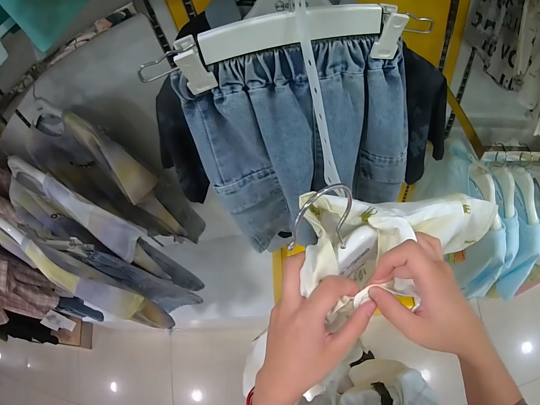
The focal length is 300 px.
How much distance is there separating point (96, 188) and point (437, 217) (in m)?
0.806

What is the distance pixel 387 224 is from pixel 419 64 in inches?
7.67

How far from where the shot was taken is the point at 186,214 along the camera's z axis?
2.878 ft

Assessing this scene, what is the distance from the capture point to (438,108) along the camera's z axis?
1.085 feet

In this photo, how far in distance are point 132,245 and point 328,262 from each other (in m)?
0.485

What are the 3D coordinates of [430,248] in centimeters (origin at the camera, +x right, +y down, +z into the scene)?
(14.1, 3.8, 23.0)

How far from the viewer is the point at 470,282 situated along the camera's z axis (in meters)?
0.601

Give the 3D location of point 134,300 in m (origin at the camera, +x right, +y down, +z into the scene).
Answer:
(-0.261, 0.170, 0.490)

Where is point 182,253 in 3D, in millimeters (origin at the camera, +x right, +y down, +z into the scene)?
(-378, 206, 1210)

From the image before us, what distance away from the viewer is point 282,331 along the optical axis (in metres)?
0.223

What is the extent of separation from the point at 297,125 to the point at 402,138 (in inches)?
5.41

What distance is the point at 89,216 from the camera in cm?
46.8

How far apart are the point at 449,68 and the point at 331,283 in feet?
1.978

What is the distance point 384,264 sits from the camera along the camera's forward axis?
0.211 meters

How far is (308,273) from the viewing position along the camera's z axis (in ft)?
0.737

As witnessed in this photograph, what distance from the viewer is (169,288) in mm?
700

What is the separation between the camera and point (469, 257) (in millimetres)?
587
